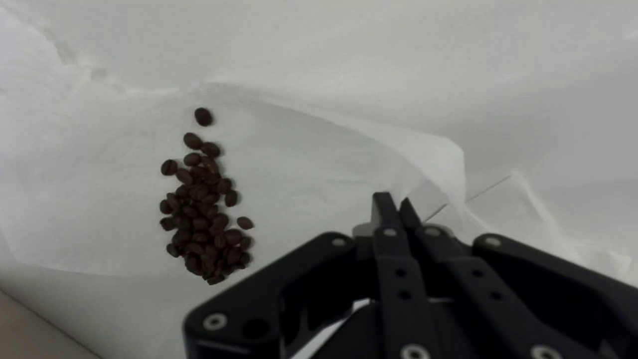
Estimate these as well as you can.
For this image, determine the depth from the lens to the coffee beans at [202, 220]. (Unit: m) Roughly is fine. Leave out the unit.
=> 0.23
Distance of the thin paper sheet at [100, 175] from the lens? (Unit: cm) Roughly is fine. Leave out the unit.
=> 22
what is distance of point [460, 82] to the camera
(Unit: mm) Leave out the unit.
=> 189
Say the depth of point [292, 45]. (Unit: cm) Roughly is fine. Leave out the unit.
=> 18
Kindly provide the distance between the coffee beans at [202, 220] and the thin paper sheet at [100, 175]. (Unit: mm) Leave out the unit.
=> 63
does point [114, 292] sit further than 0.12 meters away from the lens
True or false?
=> true
